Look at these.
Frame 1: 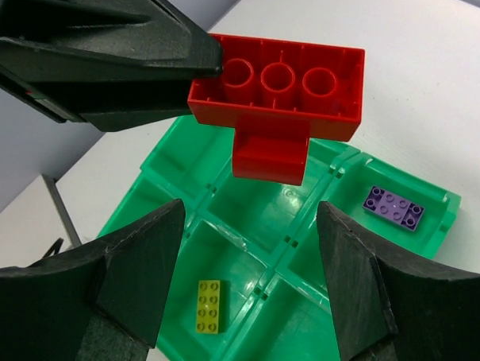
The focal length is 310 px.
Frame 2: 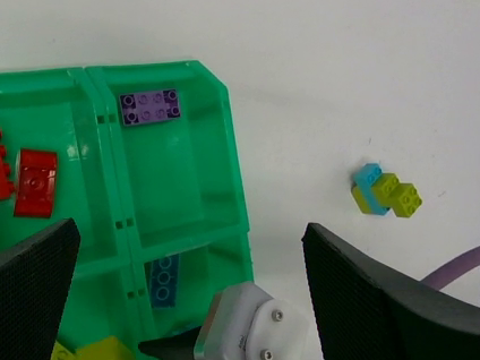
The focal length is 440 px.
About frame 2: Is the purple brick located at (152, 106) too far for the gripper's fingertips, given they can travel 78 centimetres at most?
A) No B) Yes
A) No

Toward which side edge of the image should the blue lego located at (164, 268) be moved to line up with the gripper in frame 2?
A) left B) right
B) right

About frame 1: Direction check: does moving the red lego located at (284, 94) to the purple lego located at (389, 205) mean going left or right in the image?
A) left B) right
B) right

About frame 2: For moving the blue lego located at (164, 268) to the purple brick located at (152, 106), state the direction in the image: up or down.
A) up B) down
A) up

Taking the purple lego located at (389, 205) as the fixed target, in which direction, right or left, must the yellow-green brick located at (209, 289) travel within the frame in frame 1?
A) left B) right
B) right

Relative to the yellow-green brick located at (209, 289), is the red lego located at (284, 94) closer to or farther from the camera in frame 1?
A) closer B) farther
A) closer

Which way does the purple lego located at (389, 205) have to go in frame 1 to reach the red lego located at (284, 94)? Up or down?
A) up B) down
A) up

